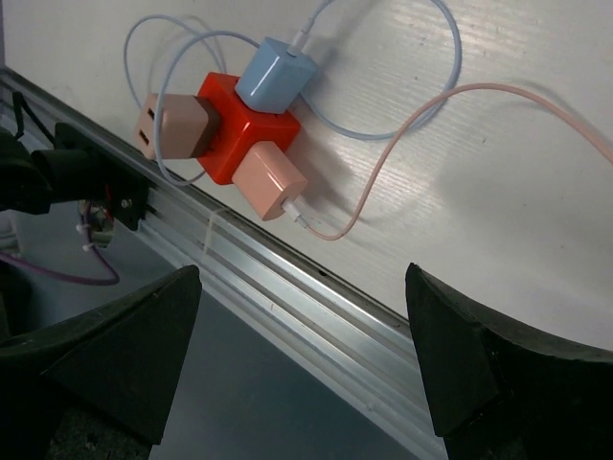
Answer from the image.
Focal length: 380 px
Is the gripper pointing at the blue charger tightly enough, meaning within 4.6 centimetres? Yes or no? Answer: Yes.
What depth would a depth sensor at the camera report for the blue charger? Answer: ~24.9 centimetres.
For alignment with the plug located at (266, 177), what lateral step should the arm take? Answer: Left 2.9 centimetres.
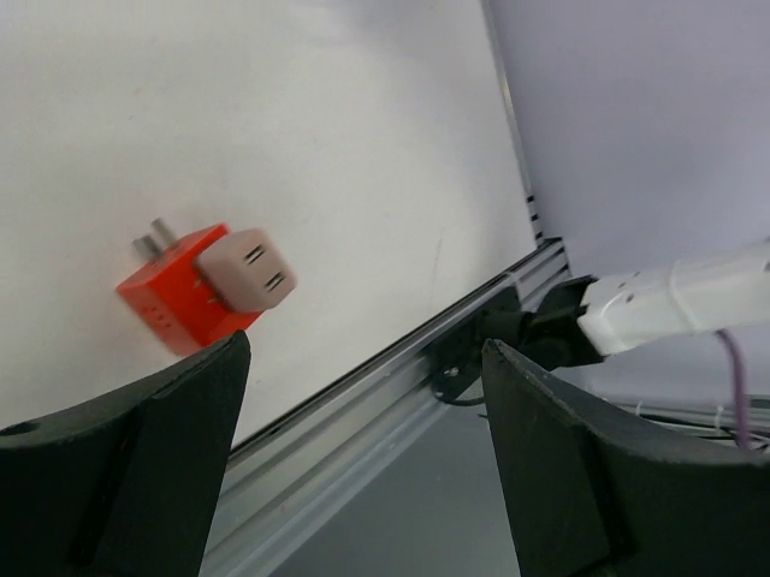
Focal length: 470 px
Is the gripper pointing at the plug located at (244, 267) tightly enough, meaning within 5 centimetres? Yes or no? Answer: No.
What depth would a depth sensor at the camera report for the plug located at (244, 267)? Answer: ~23.8 centimetres.
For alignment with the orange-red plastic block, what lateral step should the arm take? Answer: Left 11.0 centimetres.
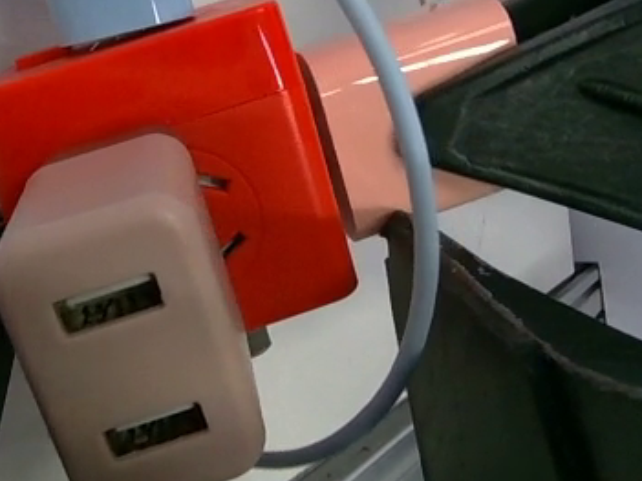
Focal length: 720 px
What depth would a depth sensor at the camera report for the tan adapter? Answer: ~9.5 centimetres.
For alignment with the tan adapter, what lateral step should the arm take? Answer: Left 1.1 centimetres.
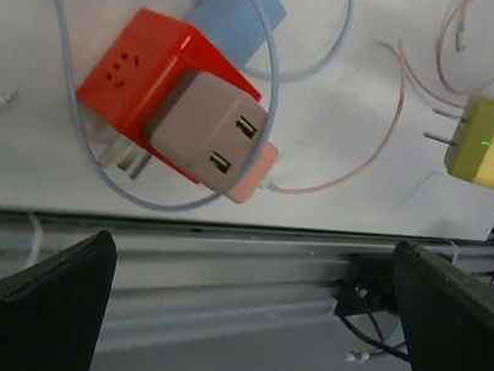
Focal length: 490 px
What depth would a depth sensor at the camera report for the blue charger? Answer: ~23.8 centimetres.
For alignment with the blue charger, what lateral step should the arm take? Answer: Left 1.8 centimetres.
